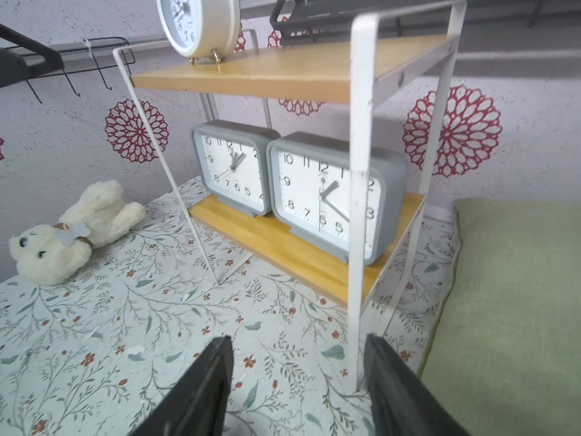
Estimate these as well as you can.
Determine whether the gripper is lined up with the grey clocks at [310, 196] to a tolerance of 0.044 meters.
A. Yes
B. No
A
